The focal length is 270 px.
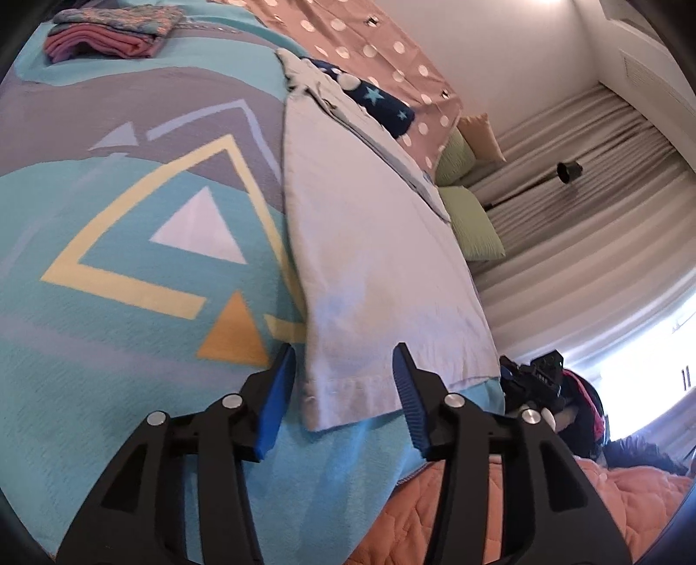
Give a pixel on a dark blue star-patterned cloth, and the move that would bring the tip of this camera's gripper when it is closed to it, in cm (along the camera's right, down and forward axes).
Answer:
[383, 104], offset (10.0, -49.7, 44.2)

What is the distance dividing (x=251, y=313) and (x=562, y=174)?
166.9 centimetres

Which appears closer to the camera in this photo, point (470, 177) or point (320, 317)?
point (320, 317)

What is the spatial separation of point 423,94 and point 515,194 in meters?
0.850

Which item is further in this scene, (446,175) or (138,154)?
(446,175)

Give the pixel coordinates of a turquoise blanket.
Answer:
[108, 326]

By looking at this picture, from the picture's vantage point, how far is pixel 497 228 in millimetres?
1411

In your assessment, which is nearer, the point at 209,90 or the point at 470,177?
the point at 209,90

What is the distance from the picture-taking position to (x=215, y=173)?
125mm

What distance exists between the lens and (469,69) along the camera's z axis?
1088 millimetres

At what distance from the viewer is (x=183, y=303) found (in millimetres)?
91

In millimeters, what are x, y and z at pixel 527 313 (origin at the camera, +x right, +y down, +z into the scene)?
(1004, 164, 1212)

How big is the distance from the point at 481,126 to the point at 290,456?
177.6cm

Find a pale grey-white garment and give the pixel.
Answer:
(373, 260)

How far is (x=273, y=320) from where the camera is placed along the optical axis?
121 mm

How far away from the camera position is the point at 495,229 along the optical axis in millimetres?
1417

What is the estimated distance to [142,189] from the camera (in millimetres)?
90

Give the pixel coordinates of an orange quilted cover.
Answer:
(496, 512)

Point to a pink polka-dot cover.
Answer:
(391,47)

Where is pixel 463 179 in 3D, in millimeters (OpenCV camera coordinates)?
(841, -734, 1662)

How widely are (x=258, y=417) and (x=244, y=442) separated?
10 millimetres

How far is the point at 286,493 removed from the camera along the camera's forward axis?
0.083m
